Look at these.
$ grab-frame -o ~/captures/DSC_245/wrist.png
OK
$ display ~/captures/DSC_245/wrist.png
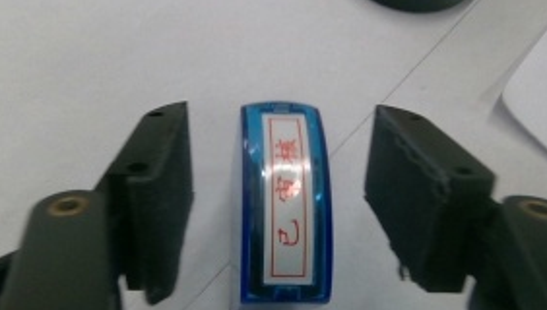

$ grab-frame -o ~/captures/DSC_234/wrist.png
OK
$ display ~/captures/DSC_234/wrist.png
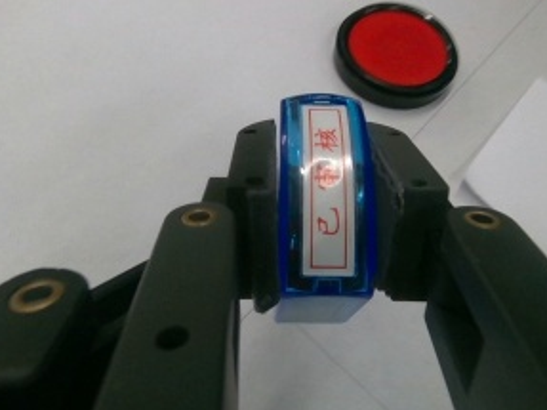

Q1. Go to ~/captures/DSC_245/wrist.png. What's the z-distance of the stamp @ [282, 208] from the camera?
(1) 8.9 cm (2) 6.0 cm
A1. (1)

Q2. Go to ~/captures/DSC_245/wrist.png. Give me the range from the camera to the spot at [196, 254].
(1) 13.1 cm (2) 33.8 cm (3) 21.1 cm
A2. (1)

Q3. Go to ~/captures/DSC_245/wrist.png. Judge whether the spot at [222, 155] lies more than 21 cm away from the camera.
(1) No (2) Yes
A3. (1)

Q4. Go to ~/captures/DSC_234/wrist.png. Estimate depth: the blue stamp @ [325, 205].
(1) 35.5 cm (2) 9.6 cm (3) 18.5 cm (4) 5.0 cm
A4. (2)

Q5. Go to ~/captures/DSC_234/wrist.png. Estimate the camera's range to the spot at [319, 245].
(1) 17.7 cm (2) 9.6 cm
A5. (2)

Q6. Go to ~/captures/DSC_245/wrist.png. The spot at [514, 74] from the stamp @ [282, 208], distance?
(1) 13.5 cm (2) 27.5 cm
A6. (1)

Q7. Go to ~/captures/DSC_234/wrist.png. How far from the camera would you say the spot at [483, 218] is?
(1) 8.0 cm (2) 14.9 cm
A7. (1)

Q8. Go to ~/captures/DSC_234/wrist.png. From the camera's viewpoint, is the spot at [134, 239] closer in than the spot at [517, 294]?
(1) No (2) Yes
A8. (1)

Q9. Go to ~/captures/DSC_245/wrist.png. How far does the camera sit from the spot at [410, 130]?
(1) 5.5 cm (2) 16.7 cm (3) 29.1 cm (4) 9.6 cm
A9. (4)

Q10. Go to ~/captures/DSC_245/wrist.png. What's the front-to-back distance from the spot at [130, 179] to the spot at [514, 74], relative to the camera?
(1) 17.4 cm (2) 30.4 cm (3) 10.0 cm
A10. (3)

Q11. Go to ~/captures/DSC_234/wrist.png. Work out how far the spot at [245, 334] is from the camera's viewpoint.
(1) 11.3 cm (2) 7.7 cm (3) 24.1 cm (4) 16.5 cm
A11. (4)

